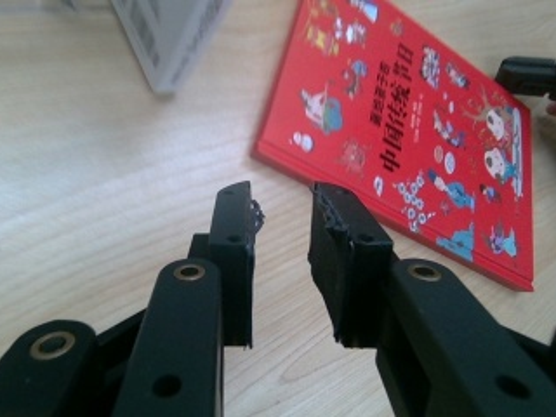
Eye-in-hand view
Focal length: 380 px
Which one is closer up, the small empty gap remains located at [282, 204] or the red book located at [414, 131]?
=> The small empty gap remains is closest.
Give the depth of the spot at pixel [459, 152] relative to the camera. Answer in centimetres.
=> That's 30.0 cm.
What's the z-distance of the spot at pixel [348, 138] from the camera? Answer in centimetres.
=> 24.4 cm.
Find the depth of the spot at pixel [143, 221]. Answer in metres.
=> The depth is 0.178 m.
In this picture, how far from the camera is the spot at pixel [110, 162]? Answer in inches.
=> 6.9 in from the camera.
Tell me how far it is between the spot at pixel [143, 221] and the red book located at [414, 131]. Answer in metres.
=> Roughly 0.200 m.
